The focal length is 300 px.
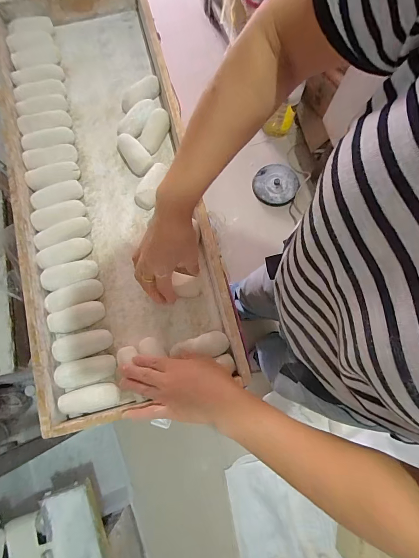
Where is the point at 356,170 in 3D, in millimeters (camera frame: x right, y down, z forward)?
(102, -74, 214)

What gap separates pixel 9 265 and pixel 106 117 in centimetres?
40.1

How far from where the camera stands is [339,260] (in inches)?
9.31

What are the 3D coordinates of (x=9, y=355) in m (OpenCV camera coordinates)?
(-0.459, 0.177, 0.661)

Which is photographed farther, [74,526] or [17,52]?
[74,526]

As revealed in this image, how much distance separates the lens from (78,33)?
64.5 cm

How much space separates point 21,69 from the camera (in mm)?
588

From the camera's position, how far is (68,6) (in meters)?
0.622

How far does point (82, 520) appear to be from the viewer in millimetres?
759

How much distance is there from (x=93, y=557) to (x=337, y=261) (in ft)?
3.267

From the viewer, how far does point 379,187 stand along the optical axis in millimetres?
200

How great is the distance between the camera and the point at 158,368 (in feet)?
1.325

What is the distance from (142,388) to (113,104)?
0.535m

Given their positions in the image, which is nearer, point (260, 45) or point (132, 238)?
point (260, 45)

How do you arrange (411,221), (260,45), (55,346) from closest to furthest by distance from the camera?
(411,221) < (260,45) < (55,346)

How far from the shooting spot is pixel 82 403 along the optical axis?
1.359ft

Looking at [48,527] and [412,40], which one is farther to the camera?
[48,527]

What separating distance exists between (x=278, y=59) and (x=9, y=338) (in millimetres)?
732

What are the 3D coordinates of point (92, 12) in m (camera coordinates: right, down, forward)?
(-0.242, -0.547, 0.649)

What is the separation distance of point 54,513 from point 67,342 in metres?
0.647

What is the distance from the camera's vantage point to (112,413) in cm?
39.1

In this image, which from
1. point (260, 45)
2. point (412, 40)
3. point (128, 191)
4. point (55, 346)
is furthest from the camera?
point (128, 191)

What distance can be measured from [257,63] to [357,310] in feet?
0.809
